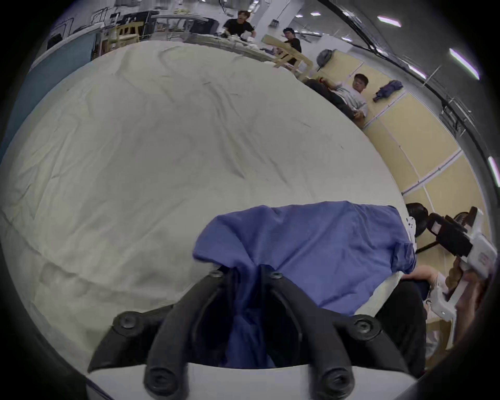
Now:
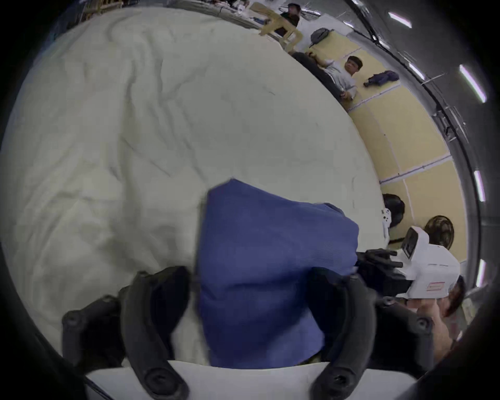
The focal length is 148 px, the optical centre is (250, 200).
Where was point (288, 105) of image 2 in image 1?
[320, 134]
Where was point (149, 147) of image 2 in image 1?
[254, 163]
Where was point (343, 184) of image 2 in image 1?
[370, 194]
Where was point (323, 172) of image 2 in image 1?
[353, 184]
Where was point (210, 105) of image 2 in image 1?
[278, 138]
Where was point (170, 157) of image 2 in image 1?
[268, 171]
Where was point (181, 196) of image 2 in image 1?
[281, 194]
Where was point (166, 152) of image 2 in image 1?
[265, 167]
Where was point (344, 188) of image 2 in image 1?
[371, 197]
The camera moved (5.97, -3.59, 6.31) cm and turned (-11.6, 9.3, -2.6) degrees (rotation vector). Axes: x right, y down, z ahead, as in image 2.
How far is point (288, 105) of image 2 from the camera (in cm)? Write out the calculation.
Match in image 1: (320, 134)
Lens distortion: too large to triangulate
Depth by eye ≈ 24.7 cm
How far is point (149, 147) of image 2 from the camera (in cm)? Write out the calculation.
Match in image 1: (254, 163)
Lens distortion: too large to triangulate
Depth by eye ≈ 9.4 cm
